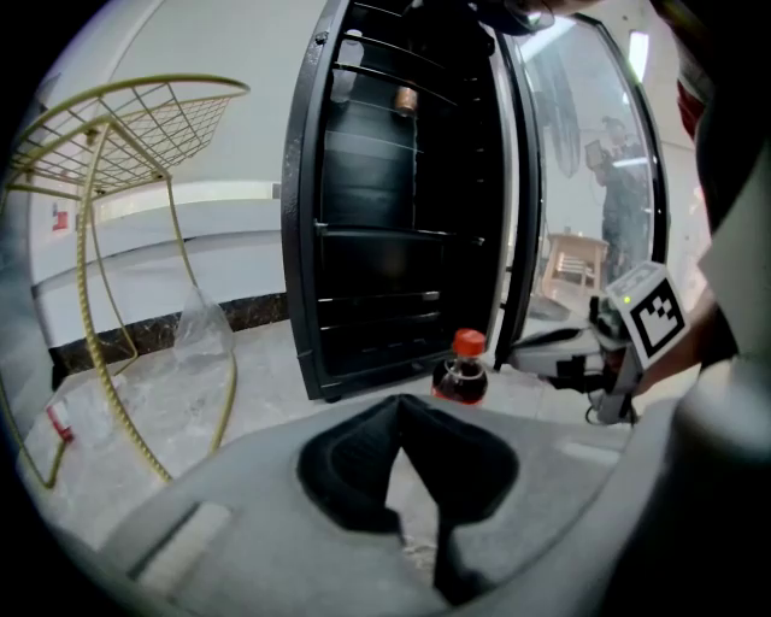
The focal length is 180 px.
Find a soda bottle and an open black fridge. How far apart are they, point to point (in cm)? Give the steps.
Soda bottle: at (460, 369), depth ≈ 16.3 cm
Open black fridge: at (396, 204), depth ≈ 51.4 cm
Offset across the image ≈ 37.4 cm
Depth offset = 51.4 - 16.3 = 35.1 cm
Total distance = sqrt(offset across the image^2 + depth offset^2) = sqrt(37.4^2 + 35.1^2) = 51.3 cm
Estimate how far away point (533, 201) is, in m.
0.221
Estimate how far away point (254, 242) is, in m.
0.459
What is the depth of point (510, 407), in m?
0.245
